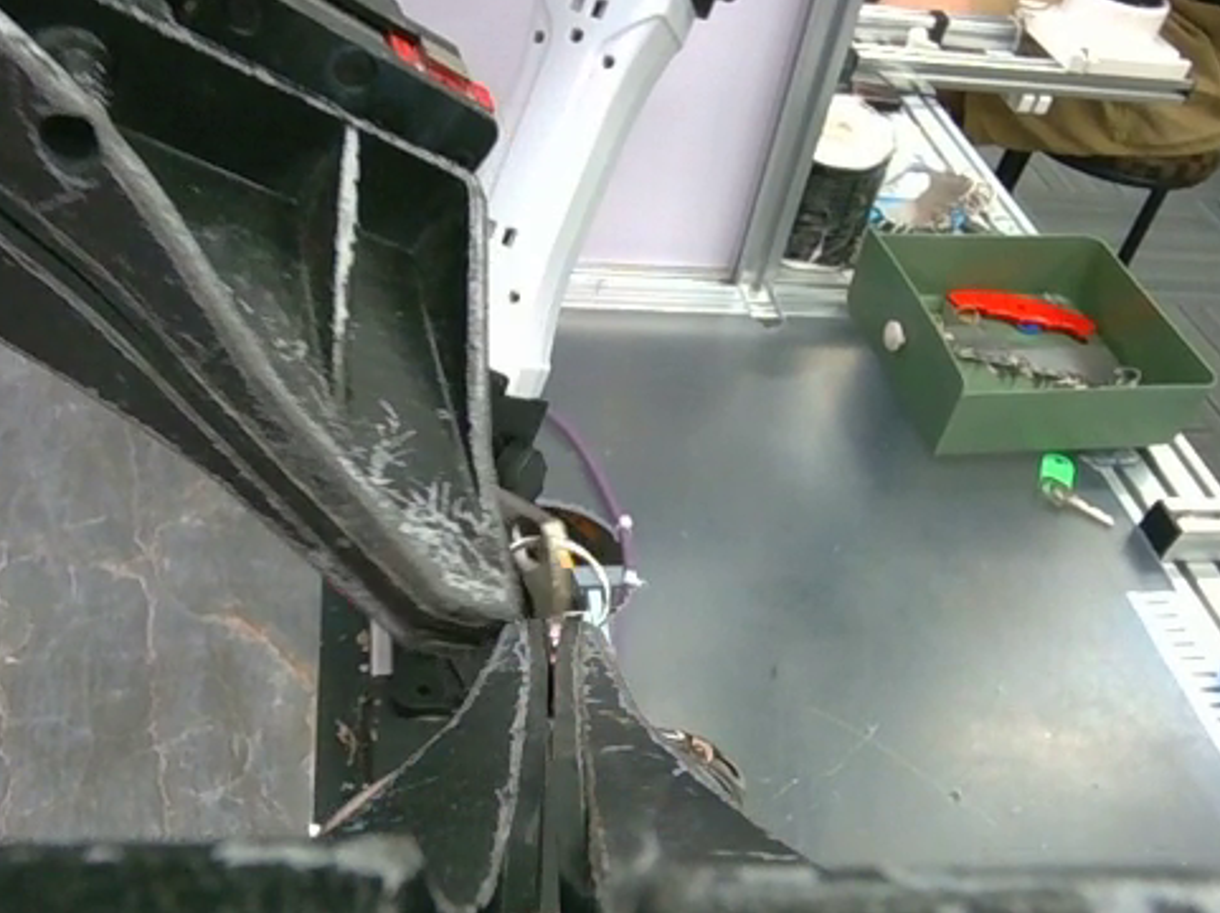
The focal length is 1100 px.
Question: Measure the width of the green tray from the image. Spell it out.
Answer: Twenty-three centimetres.

